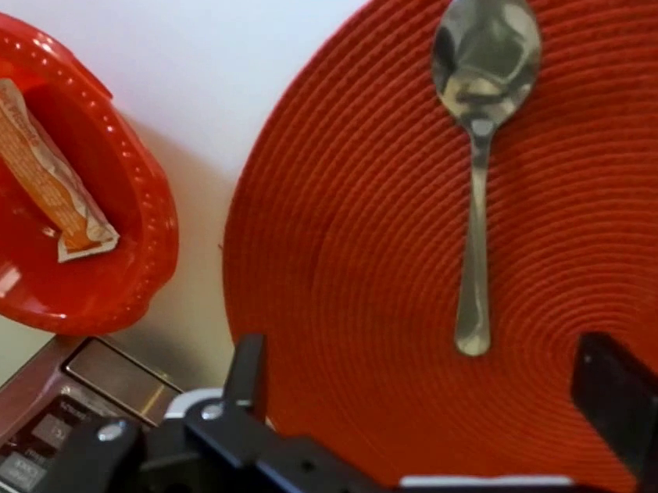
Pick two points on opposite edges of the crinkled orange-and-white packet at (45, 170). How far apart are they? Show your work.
True size ≈ 2.5 cm
Endpoints: (22, 186), (65, 157)
Size in the image = √((65 − 22)² + (186 − 157)²) = 52 px
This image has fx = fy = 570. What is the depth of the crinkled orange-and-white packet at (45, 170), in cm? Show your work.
Distance = focal length × true size / size in the image = 570 × 2.5 / 52 = 27.4 cm
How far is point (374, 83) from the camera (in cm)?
22.2
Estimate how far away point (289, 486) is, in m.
0.087
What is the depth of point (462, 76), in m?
0.172
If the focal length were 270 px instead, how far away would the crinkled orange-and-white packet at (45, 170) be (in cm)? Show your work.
Distance = focal length × true size / size in the image = 270 × 2.5 / 52 = 13.0 cm
